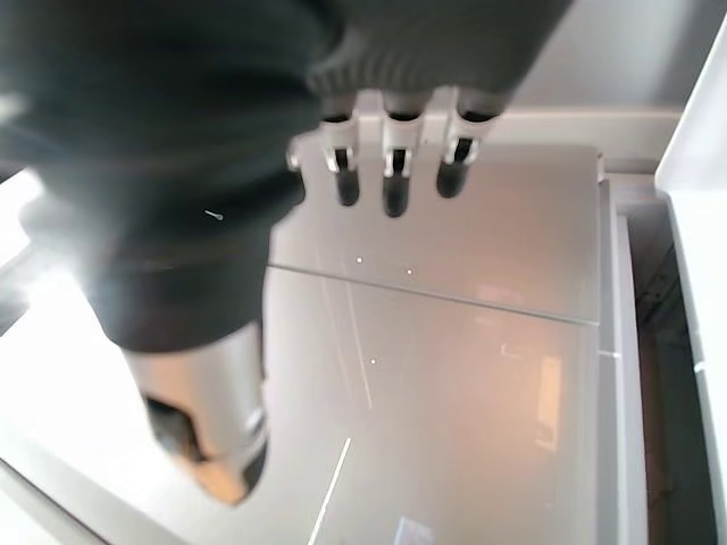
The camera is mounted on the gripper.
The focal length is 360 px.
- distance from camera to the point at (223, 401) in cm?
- 9 cm.
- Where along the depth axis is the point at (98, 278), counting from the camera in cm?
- 7 cm.
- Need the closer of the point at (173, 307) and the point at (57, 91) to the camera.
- The point at (57, 91).
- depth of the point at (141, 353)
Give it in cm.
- 8 cm.
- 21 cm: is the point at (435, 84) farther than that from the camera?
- Nope.
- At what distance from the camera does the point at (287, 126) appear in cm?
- 6 cm.
